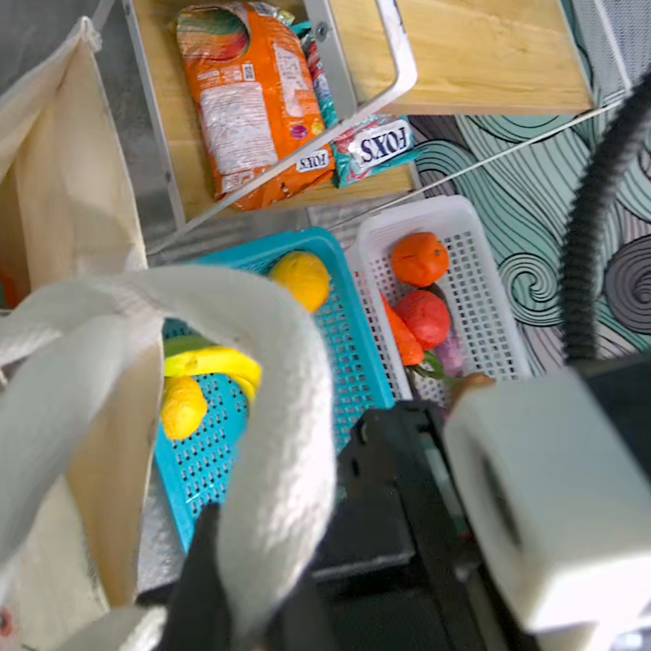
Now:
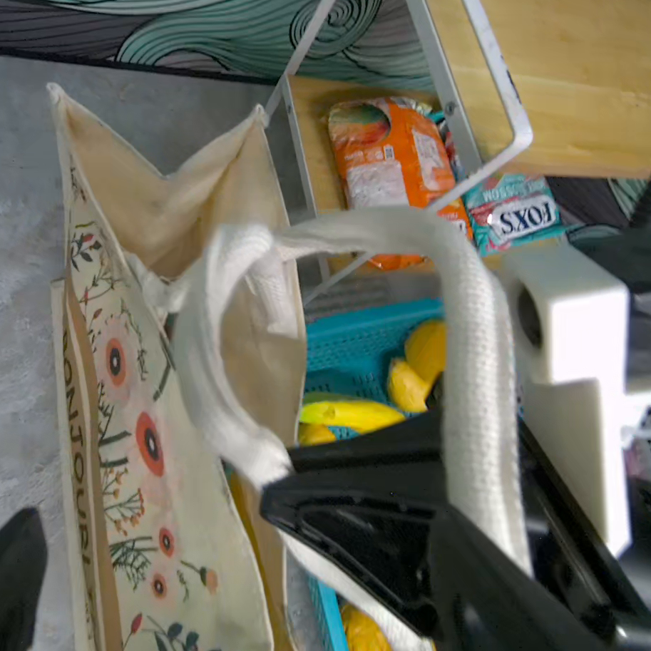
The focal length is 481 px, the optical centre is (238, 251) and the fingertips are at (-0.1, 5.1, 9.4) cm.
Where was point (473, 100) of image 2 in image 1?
[348, 20]
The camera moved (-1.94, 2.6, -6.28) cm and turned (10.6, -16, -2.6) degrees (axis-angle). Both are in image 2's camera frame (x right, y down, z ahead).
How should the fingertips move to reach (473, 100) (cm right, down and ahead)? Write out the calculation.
Match in image 1: (348, 20)
Lens distortion: small
With the camera's turn undone = (348, 20) rotated by (-10.6, 16, 2.6) degrees = (499, 112)
Disparity in x = 499 − 473 = 26 px
Pixels from centre = 499 − 238 = 261 px
Depth = (focal length × move right − pixels from centre × move ahead) / disparity = (481 × (-1.94) − 261 × (-6.28)) / 26 = (-933.14 − (-1639.08)) / 26 = 705.94 / 26 = 27.2 cm
Right of the camera ≈ 13.3 cm
Down from the camera ≈ -8.0 cm
From the fingertips = (right, down, depth) − fingertips = (13.3, -8.0, 27.2) − (-0.1, 5.1, 9.4) = (13.4, -13.1, 17.8) cm
Is that point where the fingertips would close? no
